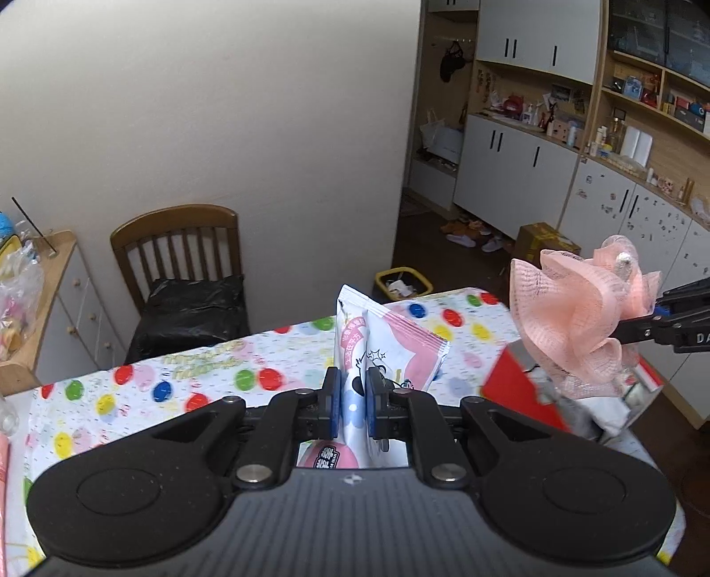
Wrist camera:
Input: Please compute the straight-line distance between the surface at (451,18) and the surface at (484,249). In inches, please.
Output: About 84.5 inches
Input: Give the pixel coordinates of the balloon tablecloth. Answer "none" if you can't see it.
Output: (147,400)
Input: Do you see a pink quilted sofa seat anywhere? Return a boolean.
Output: False
